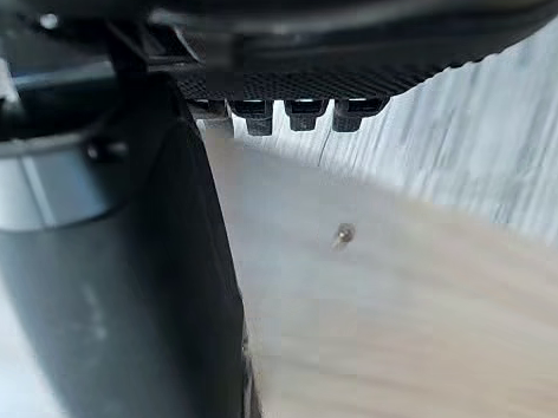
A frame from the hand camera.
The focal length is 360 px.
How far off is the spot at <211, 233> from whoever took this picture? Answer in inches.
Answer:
2.5 in
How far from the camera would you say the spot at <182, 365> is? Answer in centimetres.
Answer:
5.8 cm
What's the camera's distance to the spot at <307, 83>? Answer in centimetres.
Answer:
6.9 cm
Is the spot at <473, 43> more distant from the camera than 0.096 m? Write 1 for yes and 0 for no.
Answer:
0
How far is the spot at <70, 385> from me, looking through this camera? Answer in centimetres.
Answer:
5.5 cm
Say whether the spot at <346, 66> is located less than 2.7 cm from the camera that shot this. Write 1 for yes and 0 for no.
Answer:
0
